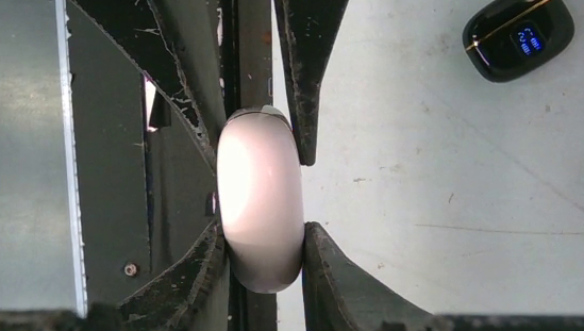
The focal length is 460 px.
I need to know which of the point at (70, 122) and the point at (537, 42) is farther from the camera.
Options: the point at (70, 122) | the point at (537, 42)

the point at (70, 122)

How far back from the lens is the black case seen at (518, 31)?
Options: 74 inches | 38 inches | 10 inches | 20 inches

10 inches

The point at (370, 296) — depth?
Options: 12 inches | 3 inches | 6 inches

3 inches

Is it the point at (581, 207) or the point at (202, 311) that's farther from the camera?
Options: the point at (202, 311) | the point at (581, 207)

the point at (581, 207)

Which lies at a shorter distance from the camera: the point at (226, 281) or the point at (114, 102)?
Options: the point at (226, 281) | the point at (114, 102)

the point at (226, 281)

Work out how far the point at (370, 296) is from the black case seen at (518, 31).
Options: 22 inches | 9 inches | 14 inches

9 inches

